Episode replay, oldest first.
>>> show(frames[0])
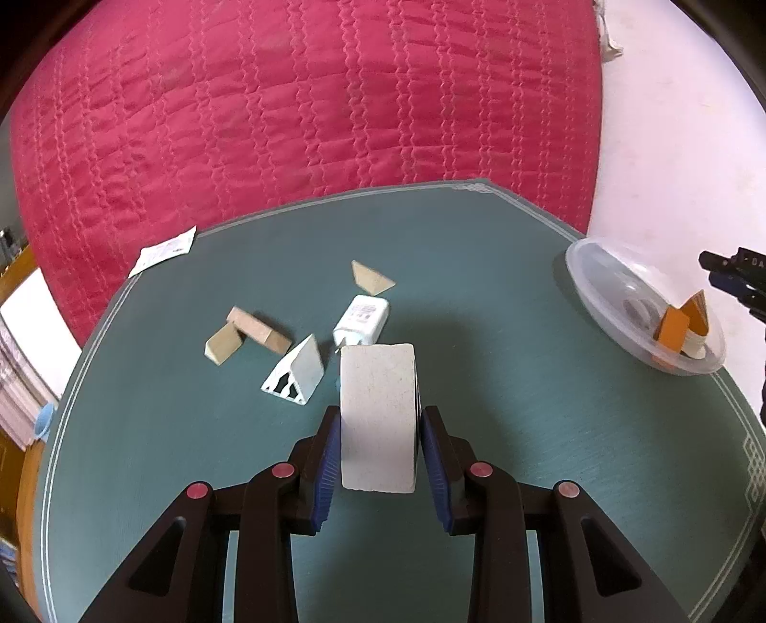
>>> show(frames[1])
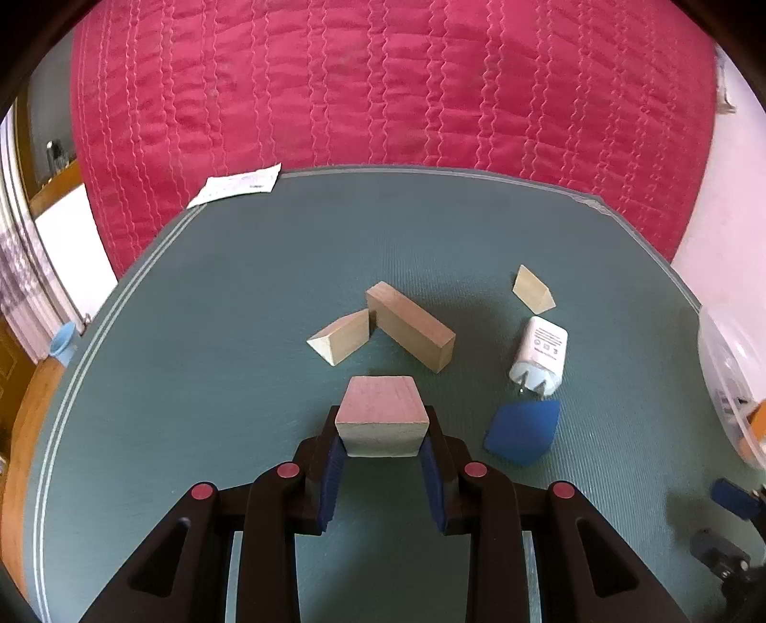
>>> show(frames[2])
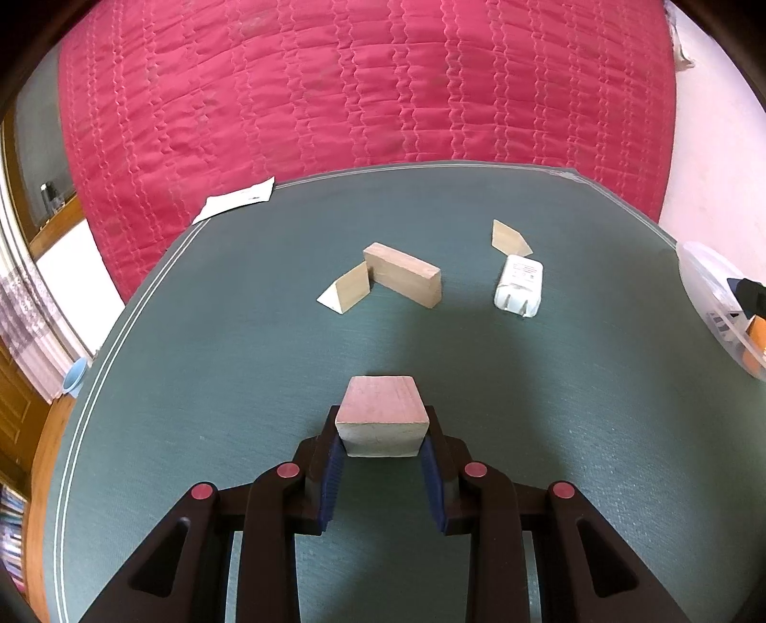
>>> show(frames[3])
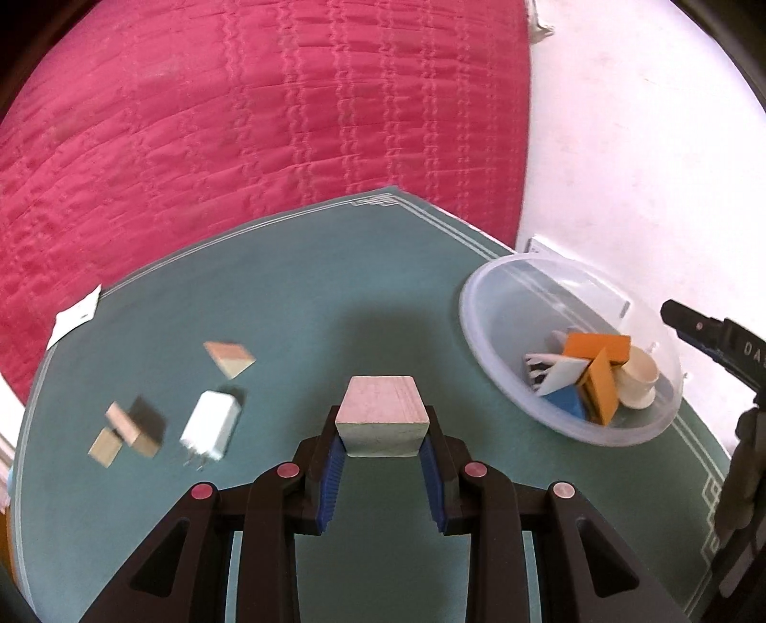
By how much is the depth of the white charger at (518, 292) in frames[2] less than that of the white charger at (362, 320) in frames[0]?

1.8 in

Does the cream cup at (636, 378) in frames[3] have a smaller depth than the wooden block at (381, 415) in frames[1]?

no

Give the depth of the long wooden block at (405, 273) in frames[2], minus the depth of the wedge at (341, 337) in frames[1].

1.1 in

